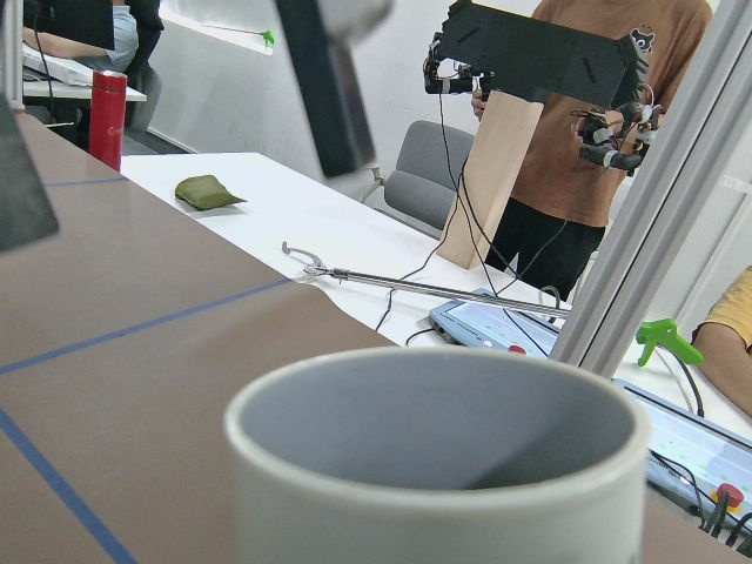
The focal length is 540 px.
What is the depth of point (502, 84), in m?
1.150
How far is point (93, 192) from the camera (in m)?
0.880
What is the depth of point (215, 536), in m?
0.397
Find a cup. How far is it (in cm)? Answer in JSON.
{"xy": [461, 455], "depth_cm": 17.3}
